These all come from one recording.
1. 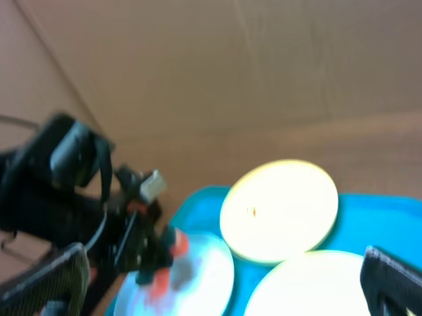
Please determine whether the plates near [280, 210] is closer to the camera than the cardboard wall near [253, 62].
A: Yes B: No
A
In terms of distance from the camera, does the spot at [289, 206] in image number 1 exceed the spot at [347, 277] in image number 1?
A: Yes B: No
A
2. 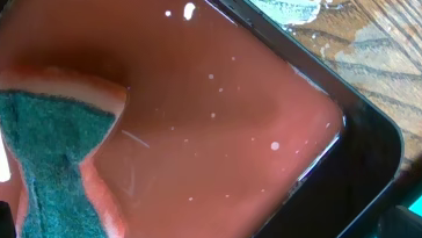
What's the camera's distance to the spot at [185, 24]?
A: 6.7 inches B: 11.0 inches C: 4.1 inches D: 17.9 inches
A
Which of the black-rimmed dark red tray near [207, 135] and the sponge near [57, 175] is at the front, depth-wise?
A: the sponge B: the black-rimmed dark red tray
A
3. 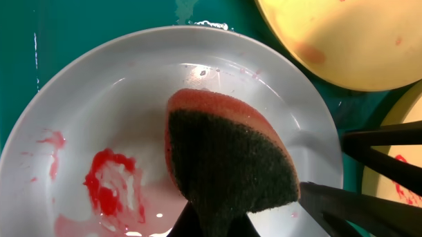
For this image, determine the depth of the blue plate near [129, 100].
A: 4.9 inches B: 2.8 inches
A
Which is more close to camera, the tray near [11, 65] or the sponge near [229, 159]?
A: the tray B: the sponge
B
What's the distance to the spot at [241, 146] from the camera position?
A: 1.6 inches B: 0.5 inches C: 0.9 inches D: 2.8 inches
D
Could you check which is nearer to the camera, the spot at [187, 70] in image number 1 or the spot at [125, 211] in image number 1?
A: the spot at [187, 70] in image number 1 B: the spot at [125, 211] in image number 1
B
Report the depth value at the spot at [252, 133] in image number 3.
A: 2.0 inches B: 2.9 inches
B
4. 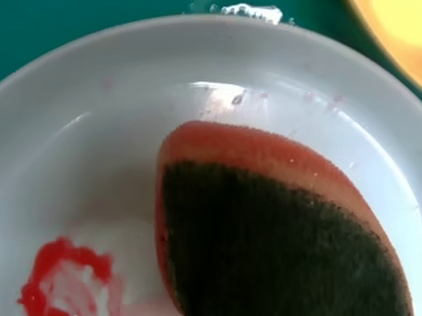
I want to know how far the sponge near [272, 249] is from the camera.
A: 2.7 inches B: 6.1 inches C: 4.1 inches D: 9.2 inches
A
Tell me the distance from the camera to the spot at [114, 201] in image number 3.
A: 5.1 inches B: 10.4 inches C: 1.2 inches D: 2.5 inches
A
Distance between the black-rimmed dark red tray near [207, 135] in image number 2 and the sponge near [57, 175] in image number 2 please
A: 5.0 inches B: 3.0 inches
B
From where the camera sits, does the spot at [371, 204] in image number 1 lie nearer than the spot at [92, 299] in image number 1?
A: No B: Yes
B
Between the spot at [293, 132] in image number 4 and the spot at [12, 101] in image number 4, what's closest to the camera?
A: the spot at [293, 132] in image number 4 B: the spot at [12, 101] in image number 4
B
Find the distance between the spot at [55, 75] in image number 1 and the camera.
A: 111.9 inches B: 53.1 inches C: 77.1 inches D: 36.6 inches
D
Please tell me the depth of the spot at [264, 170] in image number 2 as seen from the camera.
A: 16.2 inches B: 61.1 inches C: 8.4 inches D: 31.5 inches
C
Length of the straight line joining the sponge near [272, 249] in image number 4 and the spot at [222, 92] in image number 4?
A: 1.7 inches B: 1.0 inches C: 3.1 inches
C
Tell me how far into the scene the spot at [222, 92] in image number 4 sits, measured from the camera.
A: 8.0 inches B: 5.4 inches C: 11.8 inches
B
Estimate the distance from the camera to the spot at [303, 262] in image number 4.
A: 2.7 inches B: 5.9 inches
A
